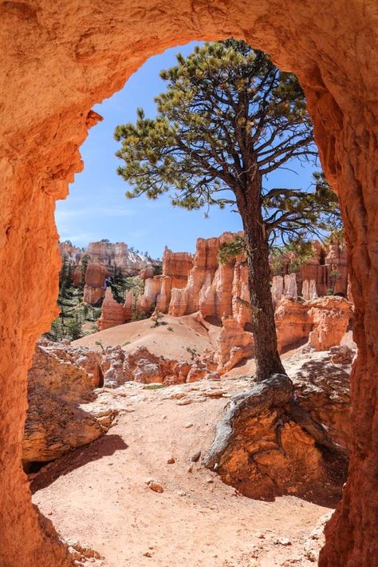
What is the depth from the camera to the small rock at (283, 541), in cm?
430.9
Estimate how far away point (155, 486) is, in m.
5.645
